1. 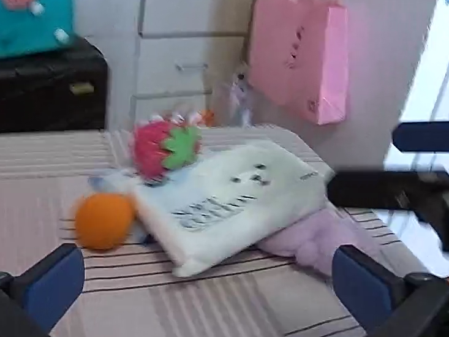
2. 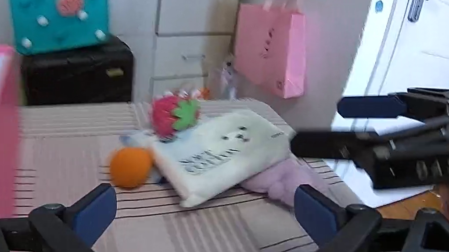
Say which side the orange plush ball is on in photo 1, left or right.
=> left
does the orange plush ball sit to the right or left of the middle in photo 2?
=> left
